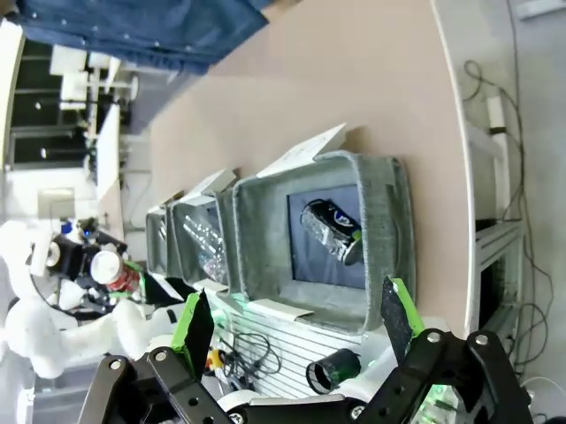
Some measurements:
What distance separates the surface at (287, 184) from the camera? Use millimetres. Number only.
530
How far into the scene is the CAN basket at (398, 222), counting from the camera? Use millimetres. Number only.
359
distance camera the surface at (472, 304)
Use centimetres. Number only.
31.6
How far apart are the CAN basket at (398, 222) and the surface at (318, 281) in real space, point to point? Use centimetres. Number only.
19.8
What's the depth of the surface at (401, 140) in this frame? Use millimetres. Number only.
387
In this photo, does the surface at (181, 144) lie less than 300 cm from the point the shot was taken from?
yes
